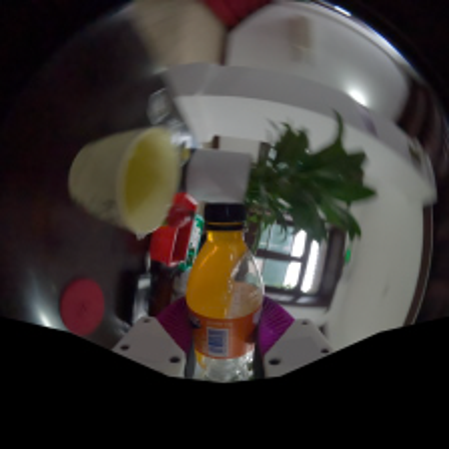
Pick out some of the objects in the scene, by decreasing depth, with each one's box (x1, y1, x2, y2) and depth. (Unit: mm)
green potted plant: [247, 112, 375, 253], 382 mm
red box: [148, 192, 198, 267], 315 mm
pale yellow cup: [68, 126, 180, 235], 163 mm

